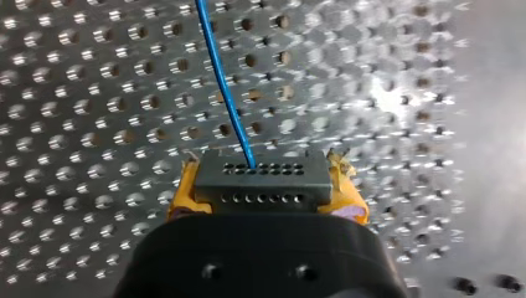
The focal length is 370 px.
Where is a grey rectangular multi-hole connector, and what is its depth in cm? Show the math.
Pixel: (285, 186)
Endpoints: (195, 181), (330, 181)
Apparent size = 330 - 195 = 135 px
Real size ≈ 4.3 cm
Distance = focal length × real size / apparent size = 370 × 4.3 / 135 = 11.8 cm
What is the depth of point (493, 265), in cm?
24.8
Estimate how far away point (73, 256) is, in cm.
24.6
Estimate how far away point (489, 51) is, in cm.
21.8
